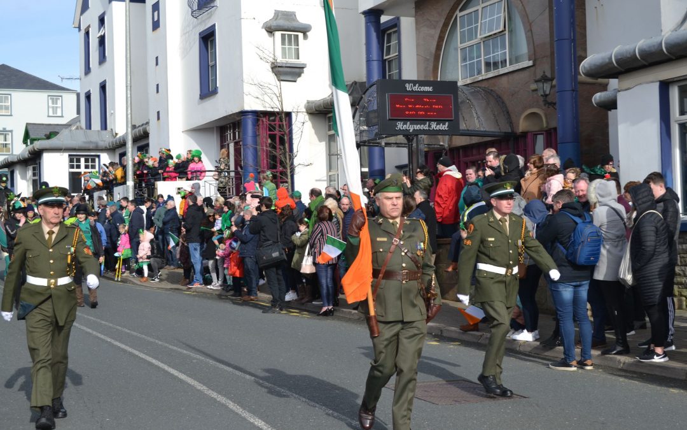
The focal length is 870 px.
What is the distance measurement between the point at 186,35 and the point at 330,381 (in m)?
25.3

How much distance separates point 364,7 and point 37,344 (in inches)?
667

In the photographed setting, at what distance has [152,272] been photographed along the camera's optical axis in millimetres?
22172

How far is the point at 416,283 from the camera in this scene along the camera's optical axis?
6.74 metres

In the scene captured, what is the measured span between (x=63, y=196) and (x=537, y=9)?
43.3 ft

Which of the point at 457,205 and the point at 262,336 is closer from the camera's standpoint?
the point at 262,336

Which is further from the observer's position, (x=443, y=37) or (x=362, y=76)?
(x=362, y=76)

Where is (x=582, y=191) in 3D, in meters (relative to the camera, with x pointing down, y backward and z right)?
(-0.28, -10.42, 2.87)

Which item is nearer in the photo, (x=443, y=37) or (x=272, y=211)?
(x=272, y=211)

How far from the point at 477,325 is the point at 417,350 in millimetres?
5286

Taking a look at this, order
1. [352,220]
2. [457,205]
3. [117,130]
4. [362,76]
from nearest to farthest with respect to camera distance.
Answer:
[352,220] → [457,205] → [362,76] → [117,130]

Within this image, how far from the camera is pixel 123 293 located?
1830 centimetres

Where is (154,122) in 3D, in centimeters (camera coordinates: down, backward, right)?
(-365, -3438, -749)

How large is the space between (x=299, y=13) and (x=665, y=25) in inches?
646

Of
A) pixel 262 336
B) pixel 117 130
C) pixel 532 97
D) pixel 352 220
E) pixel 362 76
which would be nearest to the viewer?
pixel 352 220

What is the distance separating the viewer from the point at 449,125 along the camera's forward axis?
1709 cm

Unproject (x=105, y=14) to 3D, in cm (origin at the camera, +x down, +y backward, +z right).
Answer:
(-962, -4184, -1147)

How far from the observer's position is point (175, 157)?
30.5 meters

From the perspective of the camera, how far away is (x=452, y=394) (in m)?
8.16

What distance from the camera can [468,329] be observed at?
11617 mm

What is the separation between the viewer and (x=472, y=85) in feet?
67.9

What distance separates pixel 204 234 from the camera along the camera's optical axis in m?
18.9

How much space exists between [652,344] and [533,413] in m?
2.52
